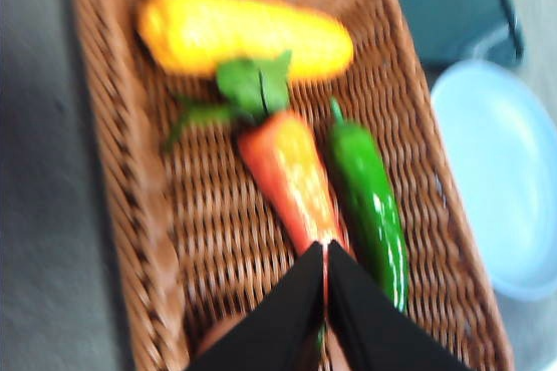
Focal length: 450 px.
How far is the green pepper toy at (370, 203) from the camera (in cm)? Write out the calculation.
Actual size: about 3.2 cm
Opposite edges: (346, 211), (393, 196)
Apparent size = sqrt((393 - 346)^2 + (211 - 196)^2) = 49 px
Distance = focal length * actual size / apparent size = 450 * 3.2 / 49 = 29.4 cm
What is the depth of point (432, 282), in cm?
28.3
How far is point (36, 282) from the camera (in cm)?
20.4
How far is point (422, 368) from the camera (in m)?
0.069
